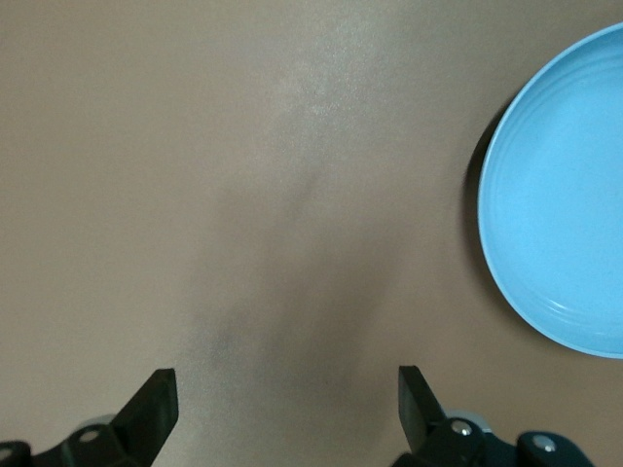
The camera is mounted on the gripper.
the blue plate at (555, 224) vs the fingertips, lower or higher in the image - higher
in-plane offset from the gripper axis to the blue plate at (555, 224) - 17 centimetres to the right, then 6 centimetres up
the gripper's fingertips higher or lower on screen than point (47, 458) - higher
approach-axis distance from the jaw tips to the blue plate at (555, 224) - 8 centimetres
